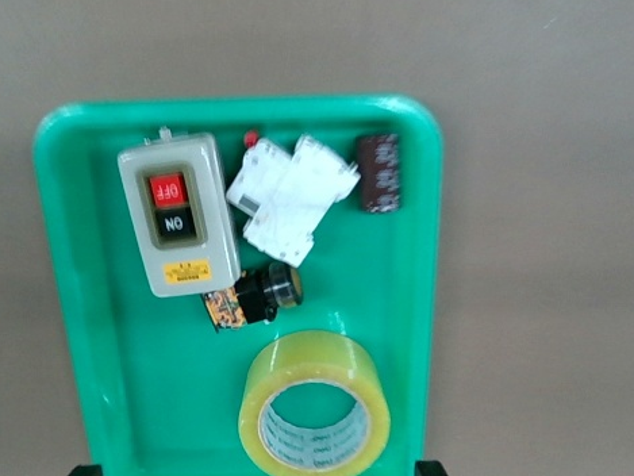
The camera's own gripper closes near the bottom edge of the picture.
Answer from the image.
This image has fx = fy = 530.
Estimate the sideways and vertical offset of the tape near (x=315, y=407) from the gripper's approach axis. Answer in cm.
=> right by 2.7, down by 7.1
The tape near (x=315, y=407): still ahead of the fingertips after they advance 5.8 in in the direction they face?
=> yes
